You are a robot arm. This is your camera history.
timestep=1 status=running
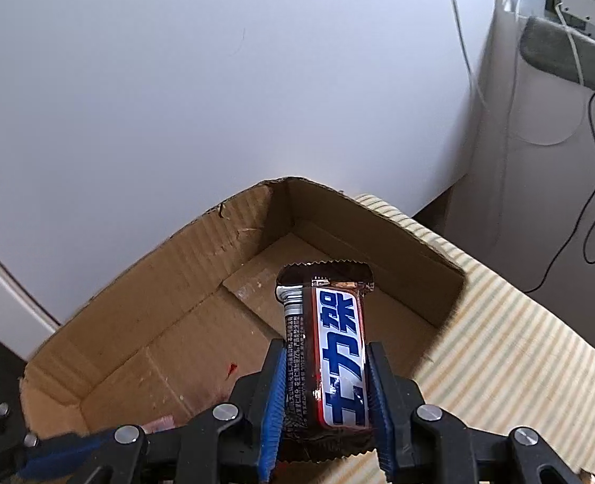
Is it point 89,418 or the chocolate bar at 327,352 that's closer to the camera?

The chocolate bar at 327,352

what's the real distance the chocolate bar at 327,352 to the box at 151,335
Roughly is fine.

17 centimeters

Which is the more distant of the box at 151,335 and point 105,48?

The box at 151,335

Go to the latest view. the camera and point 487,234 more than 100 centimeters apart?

No

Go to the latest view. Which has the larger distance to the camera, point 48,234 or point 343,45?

Point 343,45

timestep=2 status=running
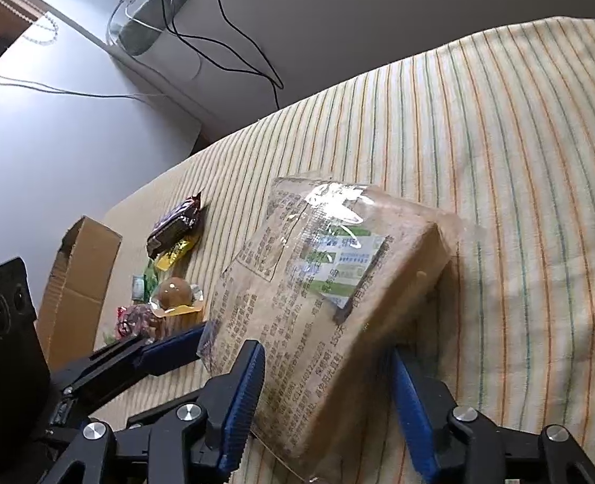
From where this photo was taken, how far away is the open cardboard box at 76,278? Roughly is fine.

34 centimeters

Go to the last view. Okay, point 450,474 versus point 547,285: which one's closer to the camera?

Point 450,474

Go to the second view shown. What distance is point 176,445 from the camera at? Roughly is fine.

6 centimeters

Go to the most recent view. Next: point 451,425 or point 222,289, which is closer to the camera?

Point 451,425

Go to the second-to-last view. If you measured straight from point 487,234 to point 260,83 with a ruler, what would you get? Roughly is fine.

53 centimeters

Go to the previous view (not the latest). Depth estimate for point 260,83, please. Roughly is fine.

21 centimeters

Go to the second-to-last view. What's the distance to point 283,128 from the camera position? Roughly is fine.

25 centimeters

